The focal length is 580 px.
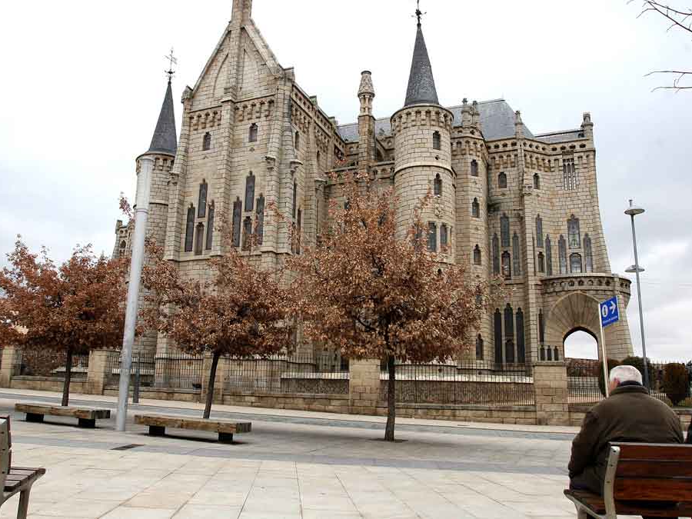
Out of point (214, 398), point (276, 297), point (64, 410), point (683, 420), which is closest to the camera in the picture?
point (64, 410)

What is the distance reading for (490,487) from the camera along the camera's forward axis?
701 centimetres

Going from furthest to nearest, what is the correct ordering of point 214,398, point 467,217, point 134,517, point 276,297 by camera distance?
point 467,217 → point 214,398 → point 276,297 → point 134,517

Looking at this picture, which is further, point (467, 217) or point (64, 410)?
point (467, 217)

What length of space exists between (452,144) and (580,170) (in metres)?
8.67

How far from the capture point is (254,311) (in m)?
15.0

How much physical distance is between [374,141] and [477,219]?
27.2 feet

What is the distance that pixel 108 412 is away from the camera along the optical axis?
43.8 feet

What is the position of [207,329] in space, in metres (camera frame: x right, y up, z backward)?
(-3.43, -1.74, -14.57)

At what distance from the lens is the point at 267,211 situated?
31243 mm

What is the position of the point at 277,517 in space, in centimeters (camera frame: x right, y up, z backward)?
(-57, -216, -489)

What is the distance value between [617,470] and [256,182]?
30.5 m

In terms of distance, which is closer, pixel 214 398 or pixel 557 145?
pixel 214 398

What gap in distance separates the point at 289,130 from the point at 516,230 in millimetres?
15455

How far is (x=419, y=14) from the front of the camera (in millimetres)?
35373

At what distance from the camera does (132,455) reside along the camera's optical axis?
334 inches

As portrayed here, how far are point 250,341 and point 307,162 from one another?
2253cm

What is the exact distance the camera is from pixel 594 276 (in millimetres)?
32315

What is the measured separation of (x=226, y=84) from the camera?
35.2 m

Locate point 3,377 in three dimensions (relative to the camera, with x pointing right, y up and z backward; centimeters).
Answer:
(-1662, -571, -2864)

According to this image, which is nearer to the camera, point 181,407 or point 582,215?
point 181,407

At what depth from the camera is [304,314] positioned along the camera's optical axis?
13.7m

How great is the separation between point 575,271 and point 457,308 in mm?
25133
